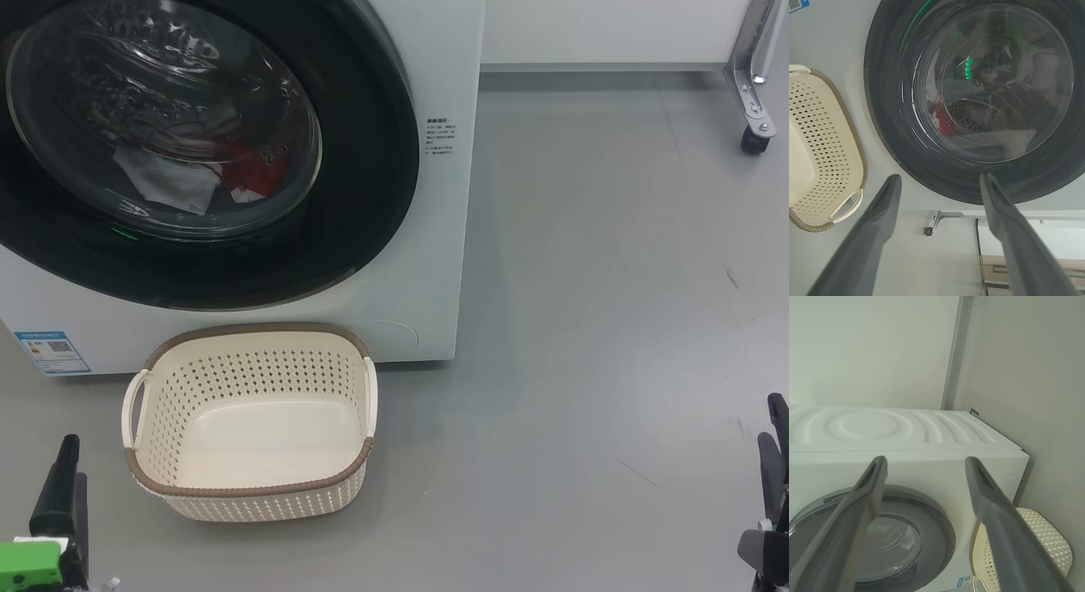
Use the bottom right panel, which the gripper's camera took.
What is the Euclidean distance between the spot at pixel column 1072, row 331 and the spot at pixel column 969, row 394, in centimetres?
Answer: 49.7 centimetres
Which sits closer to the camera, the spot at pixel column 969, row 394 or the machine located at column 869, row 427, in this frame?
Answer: The machine located at column 869, row 427 sits closer.
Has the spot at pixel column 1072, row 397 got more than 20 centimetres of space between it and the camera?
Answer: yes
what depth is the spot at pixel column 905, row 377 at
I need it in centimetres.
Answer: I'd say 83.2 centimetres.
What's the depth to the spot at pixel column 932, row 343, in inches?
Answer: The depth is 31.5 inches.
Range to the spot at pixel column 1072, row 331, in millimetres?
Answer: Approximately 440 millimetres.
